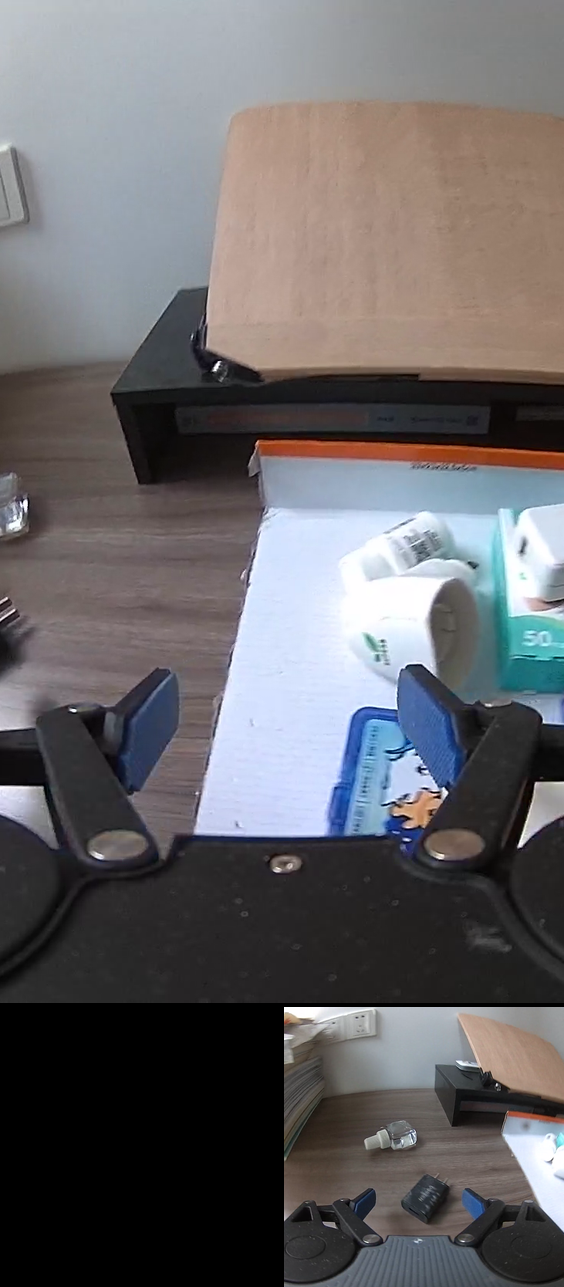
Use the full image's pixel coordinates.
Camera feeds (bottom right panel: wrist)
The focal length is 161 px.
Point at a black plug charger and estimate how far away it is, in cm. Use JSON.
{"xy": [426, 1201], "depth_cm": 15.7}
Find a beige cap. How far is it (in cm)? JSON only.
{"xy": [383, 1139], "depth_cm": 22.5}
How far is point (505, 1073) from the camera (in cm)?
25.2
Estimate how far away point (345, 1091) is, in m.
0.427
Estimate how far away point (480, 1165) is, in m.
0.221
